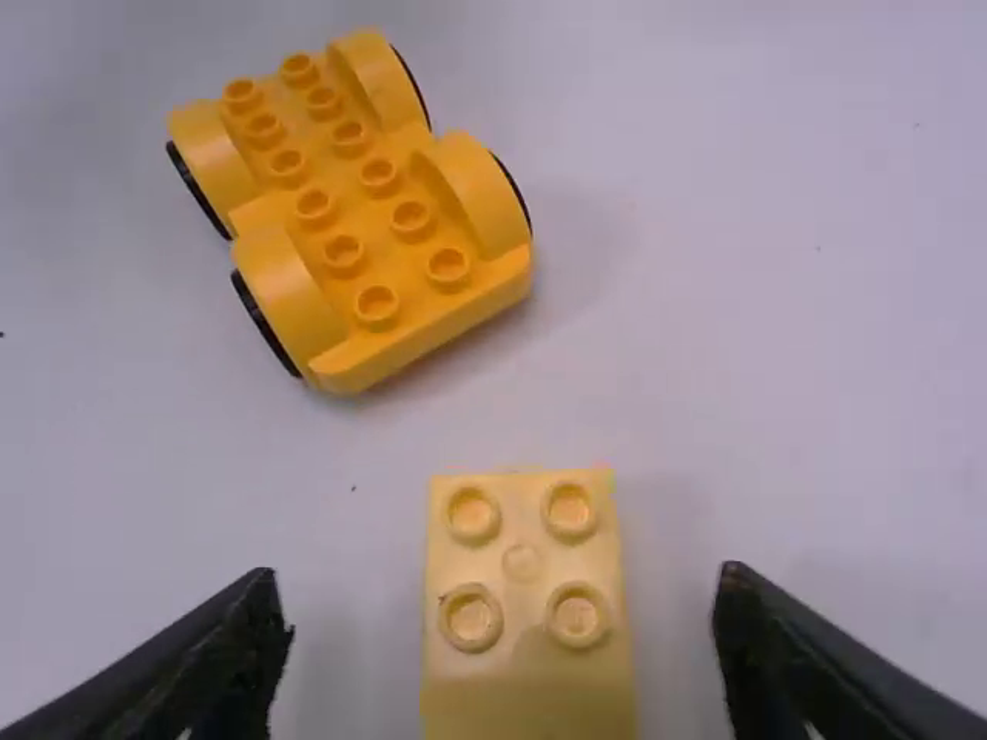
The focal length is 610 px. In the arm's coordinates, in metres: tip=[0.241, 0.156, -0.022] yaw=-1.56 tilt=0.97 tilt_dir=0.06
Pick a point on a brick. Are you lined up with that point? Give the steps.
Brick: pixel (528, 603)
Where the gripper would land if lowered vertically: (499, 598)
Error right in the picture ≈ 0.005 m
Error up in the picture ≈ -0.002 m
Picture right, in the arm's axes = (cos(yaw), sin(yaw)) = (cos(-1.56), sin(-1.56)) = (0.011, -1.000)
Picture up, in the arm's axes = (-sin(yaw), cos(yaw)) = (1.000, 0.011)
Move = error right × picture right + error up × picture up = 0.005 × (0.011, -1.000) + (-0.002) × (1.000, 0.011) = (-0.002, -0.005) m
Target = tip + move = (0.241, 0.156) + (-0.002, -0.005) = (0.239, 0.151) m
Distance to move = √((-0.002)² + (-0.005)²) = 0.005 m
Lined up (within 0.02 m)? 0.005 < 0.02, so yes
